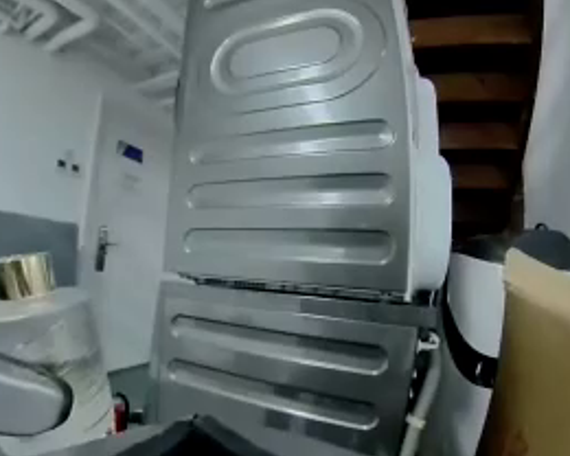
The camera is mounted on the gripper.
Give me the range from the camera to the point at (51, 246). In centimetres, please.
150.5
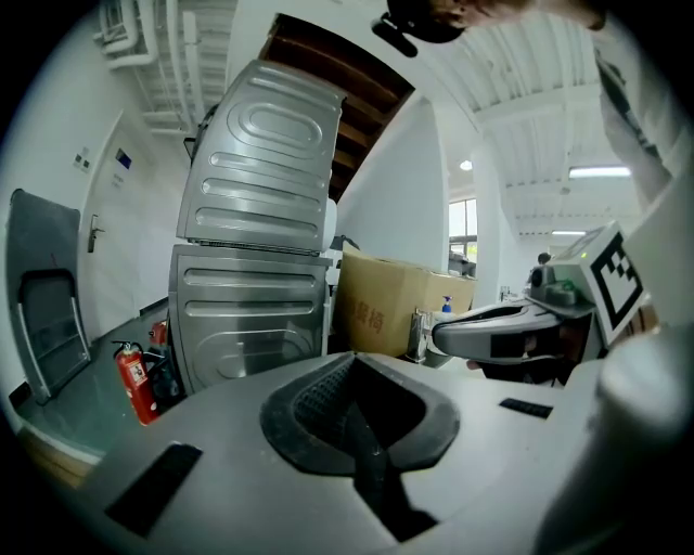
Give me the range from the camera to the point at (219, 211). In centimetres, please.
37.4
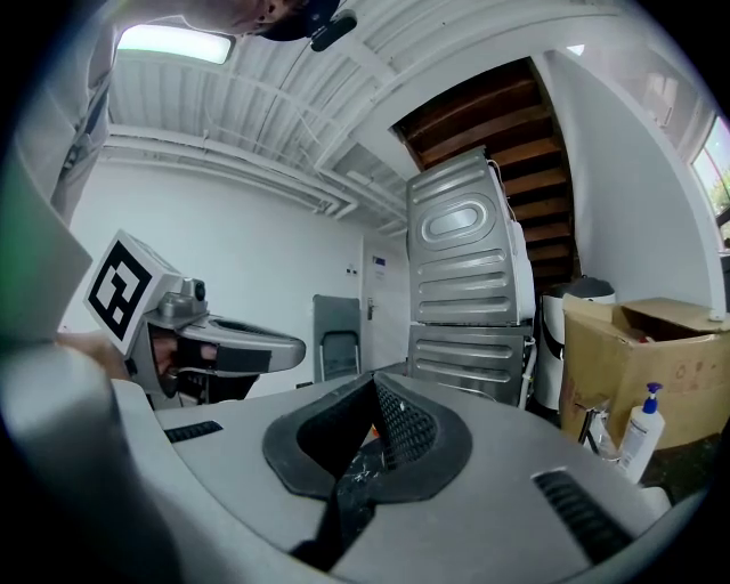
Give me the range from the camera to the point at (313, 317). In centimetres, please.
175.1
